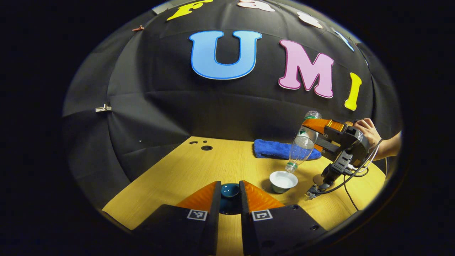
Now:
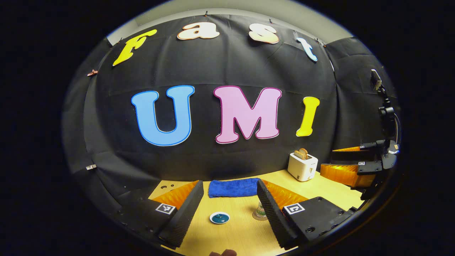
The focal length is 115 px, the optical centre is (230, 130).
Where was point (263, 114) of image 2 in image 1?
[321, 72]
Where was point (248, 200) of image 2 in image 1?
[300, 164]
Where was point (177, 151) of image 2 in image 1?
[230, 89]
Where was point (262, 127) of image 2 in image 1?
[320, 84]
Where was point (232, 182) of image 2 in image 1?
[280, 143]
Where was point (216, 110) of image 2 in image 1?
[282, 55]
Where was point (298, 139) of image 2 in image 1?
[345, 111]
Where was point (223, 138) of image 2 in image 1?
[286, 82]
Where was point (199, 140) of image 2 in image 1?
[261, 80]
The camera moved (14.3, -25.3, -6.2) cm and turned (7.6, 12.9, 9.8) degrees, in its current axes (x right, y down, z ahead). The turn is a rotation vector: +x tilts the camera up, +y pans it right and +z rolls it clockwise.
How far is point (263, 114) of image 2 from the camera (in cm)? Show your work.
Same point in image 1: (321, 72)
Lens distortion: too large to triangulate
Estimated depth ≈ 56.7 cm
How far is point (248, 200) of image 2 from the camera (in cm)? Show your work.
Same point in image 1: (300, 164)
Lens distortion: too large to triangulate
Estimated depth ≈ 50.6 cm
